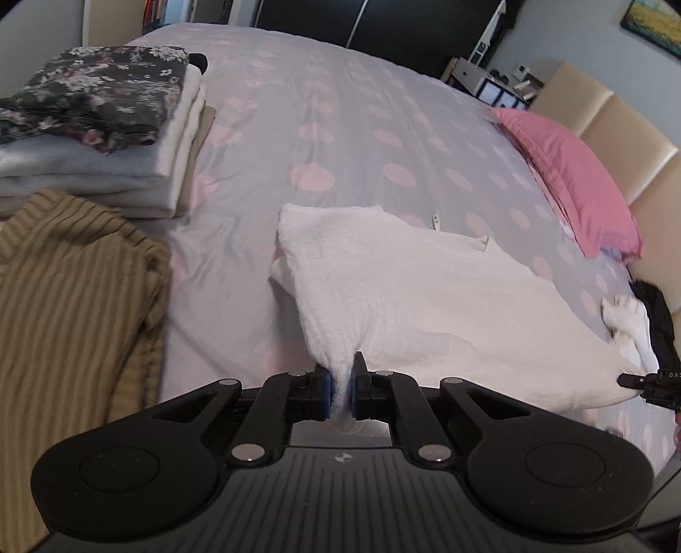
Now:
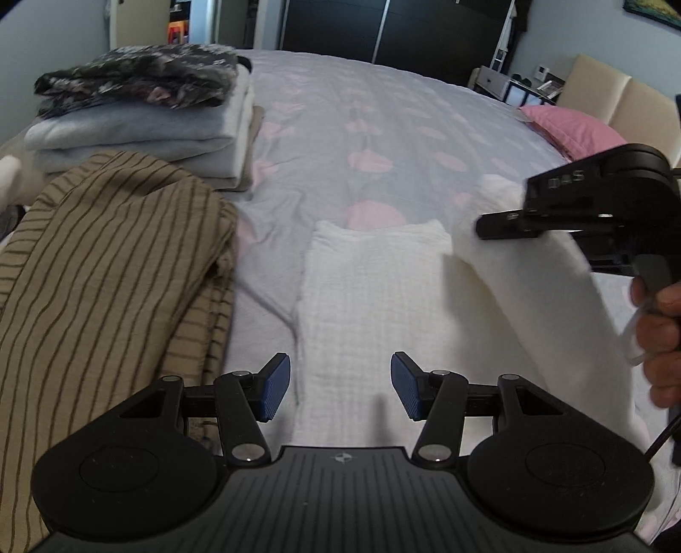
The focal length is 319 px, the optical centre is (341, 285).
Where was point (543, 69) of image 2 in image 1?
[523, 68]
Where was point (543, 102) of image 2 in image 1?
[517, 103]
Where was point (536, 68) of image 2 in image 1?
[517, 66]
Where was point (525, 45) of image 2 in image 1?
[509, 43]
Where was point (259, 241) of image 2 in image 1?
[191, 276]
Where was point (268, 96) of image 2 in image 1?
[224, 90]
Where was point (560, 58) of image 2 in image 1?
[543, 61]
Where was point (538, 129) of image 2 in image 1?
[506, 132]
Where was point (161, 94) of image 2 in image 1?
[95, 139]
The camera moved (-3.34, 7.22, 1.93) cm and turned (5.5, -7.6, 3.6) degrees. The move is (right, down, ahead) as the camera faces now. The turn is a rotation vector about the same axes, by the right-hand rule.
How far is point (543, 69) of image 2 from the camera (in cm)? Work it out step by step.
Match in image 1: (523, 68)
Lens distortion: too large to triangulate
Estimated depth ~ 149.4 cm
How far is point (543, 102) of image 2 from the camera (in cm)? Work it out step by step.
Match in image 1: (517, 103)
Lens distortion: too large to triangulate
Estimated depth ~ 140.8 cm
